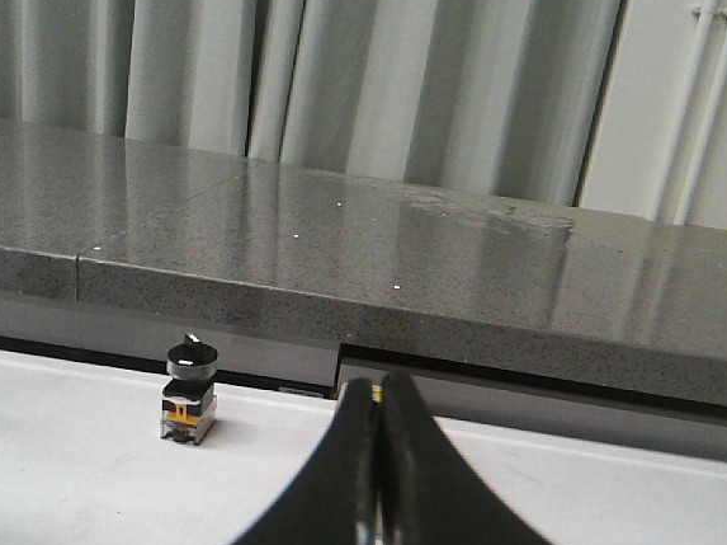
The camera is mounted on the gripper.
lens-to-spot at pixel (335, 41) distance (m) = 1.08
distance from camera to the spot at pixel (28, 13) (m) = 1.08
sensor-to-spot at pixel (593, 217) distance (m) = 1.04
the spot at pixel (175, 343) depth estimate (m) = 0.55
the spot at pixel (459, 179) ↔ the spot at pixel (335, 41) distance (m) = 0.33
